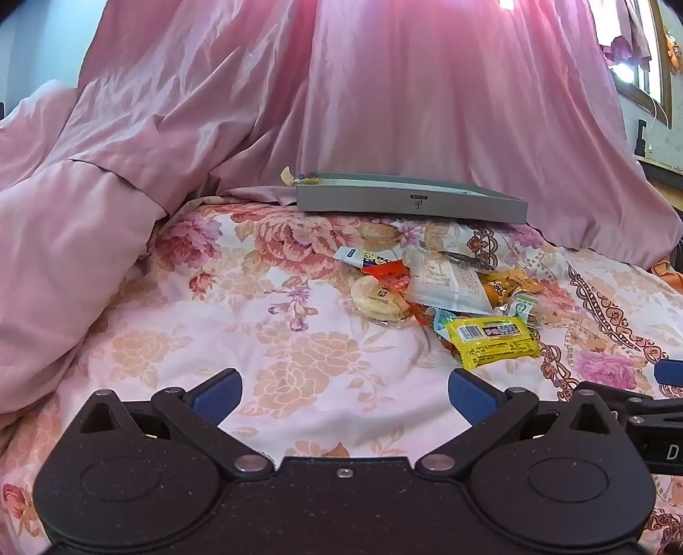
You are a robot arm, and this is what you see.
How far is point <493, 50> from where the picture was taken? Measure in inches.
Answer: Roughly 20.7 in.
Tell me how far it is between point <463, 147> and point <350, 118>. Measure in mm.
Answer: Roughly 259 mm.
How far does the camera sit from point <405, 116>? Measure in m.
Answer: Roughly 0.580 m.
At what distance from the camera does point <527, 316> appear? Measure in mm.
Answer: Roughly 312 mm.
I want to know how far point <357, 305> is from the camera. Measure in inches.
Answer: Roughly 13.3 in.
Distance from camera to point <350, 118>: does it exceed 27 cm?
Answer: Yep.
